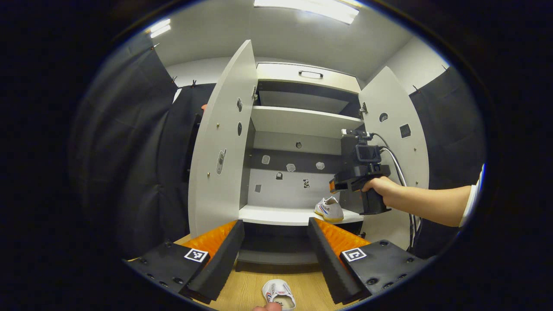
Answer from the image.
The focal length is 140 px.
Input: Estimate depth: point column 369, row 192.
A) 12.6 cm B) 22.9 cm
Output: B
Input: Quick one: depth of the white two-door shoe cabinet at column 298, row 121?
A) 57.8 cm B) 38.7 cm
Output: A
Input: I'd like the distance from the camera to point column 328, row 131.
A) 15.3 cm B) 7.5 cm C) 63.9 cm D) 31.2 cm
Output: C
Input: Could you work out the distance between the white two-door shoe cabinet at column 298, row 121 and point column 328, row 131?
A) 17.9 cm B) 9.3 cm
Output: A
